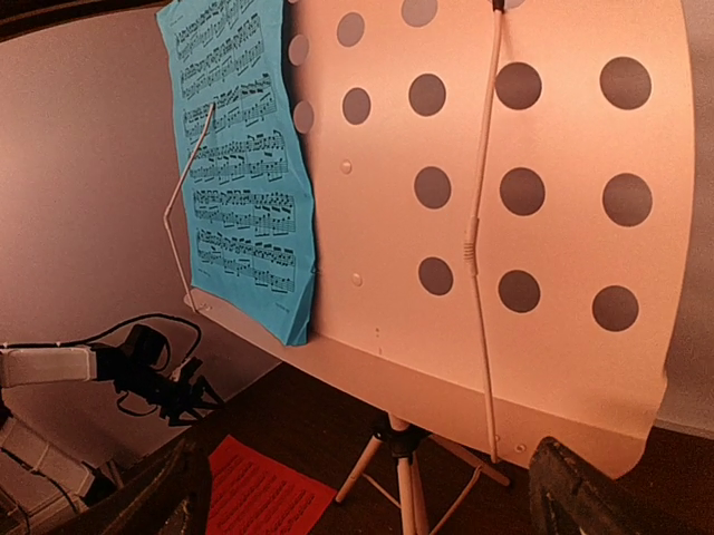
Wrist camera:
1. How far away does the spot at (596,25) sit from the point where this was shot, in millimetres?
99 millimetres
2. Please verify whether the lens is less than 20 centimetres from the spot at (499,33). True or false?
true
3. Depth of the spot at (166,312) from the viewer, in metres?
0.774 metres
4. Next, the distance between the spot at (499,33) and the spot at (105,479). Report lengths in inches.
30.8 inches
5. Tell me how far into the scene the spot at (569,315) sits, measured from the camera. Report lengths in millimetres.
136 millimetres
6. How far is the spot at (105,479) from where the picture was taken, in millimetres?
485 millimetres
